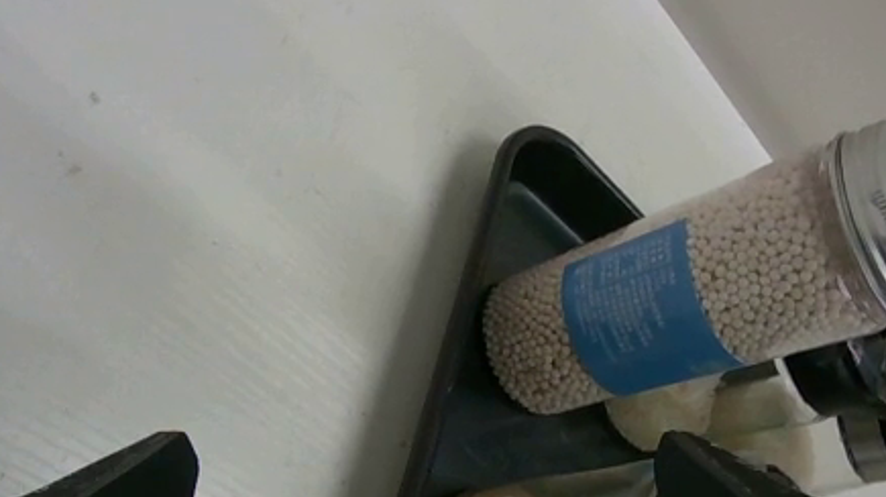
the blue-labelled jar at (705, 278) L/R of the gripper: right
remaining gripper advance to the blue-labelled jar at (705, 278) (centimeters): 9
